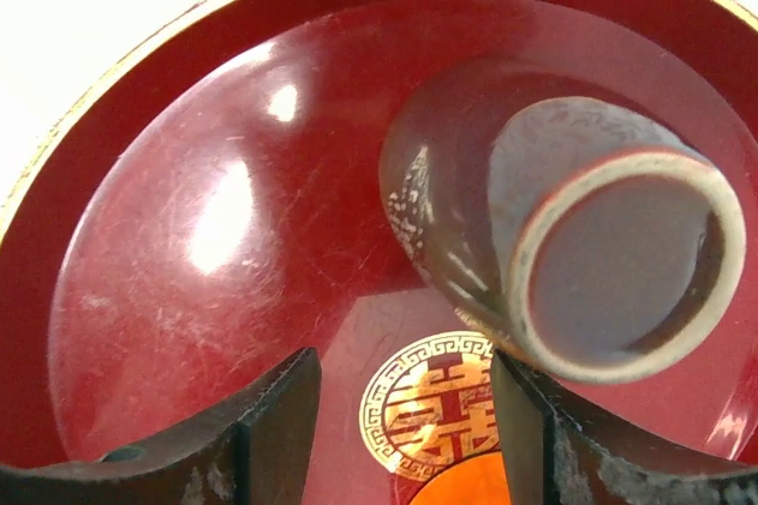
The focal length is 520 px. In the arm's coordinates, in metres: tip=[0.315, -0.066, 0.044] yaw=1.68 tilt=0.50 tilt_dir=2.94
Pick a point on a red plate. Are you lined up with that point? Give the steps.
Red plate: at (231, 263)
Where the gripper would land: (390, 311)
Offset right in the picture ≈ -0.050 m
Offset up in the picture ≈ 0.022 m
Picture right, in the arm's axes = (cos(yaw), sin(yaw)) = (cos(1.68), sin(1.68)) = (-0.109, 0.994)
Picture up, in the arm's axes = (-sin(yaw), cos(yaw)) = (-0.994, -0.109)
Move = offset right × picture right + offset up × picture up = -0.050 × (-0.109, 0.994) + 0.022 × (-0.994, -0.109) = (-0.016, -0.052) m
Goal = tip + move = (0.315, -0.066) + (-0.016, -0.052) = (0.299, -0.118) m
Distance to move = √((-0.016)² + (-0.052)²) = 0.054 m
Lined up (within 0.02 m)? 0.054 ≥ 0.02, so no
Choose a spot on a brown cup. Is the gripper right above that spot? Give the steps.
Brown cup: at (566, 221)
Where the gripper would land: (390, 311)
Offset right in the picture ≈ 0.024 m
Offset up in the picture ≈ 0.051 m
Picture right, in the arm's axes = (cos(yaw), sin(yaw)) = (cos(1.68), sin(1.68)) = (-0.109, 0.994)
Picture up, in the arm's axes = (-sin(yaw), cos(yaw)) = (-0.994, -0.109)
Move = offset right × picture right + offset up × picture up = 0.024 × (-0.109, 0.994) + 0.051 × (-0.994, -0.109) = (-0.053, 0.018) m
Goal = tip + move = (0.315, -0.066) + (-0.053, 0.018) = (0.262, -0.048) m
Distance to move = √((-0.053)² + 0.018²) = 0.056 m
Lined up (within 0.02 m)? 0.056 ≥ 0.02, so no
